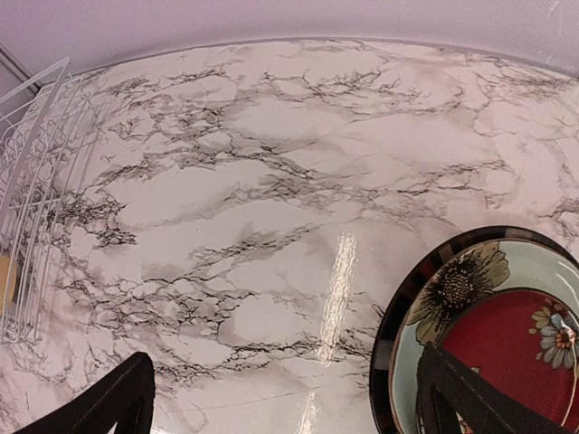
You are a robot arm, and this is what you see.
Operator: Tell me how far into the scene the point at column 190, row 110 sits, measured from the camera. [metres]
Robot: 0.384 m.
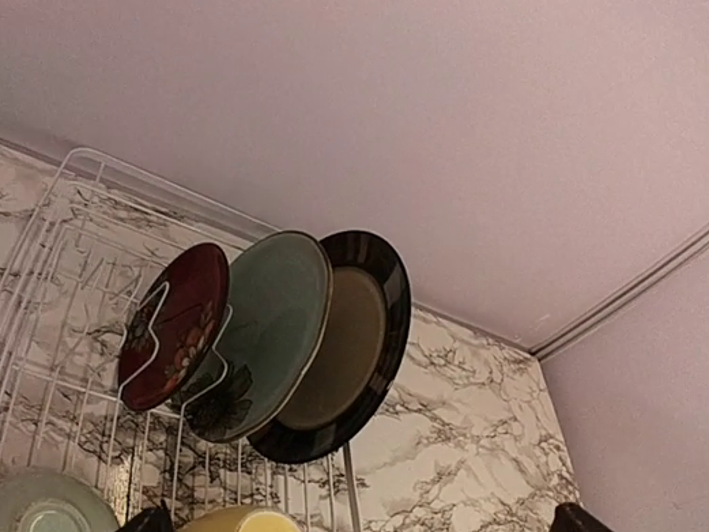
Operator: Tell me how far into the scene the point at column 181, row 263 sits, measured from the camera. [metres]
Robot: 0.391 m.
